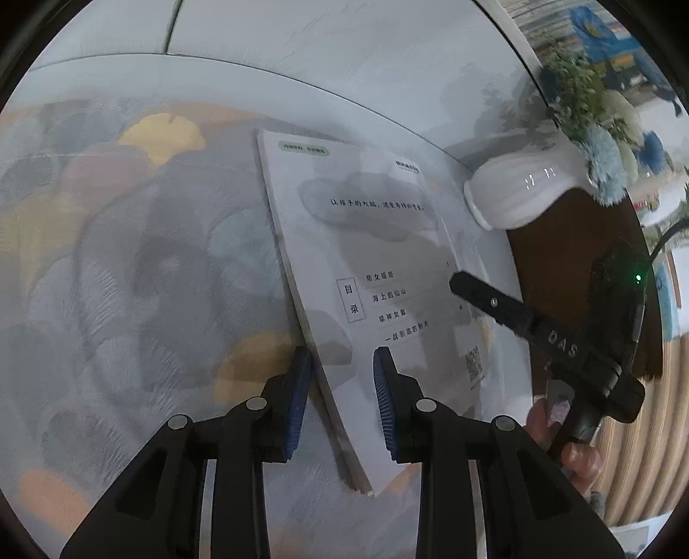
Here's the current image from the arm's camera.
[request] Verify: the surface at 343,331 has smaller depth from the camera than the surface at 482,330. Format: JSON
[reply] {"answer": true}
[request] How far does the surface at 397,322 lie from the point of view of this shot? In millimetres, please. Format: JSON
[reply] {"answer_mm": 163}
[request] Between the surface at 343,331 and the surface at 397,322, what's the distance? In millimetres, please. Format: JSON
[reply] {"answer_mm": 42}
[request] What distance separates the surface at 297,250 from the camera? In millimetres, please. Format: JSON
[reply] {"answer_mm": 137}
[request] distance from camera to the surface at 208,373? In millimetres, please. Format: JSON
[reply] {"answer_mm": 96}
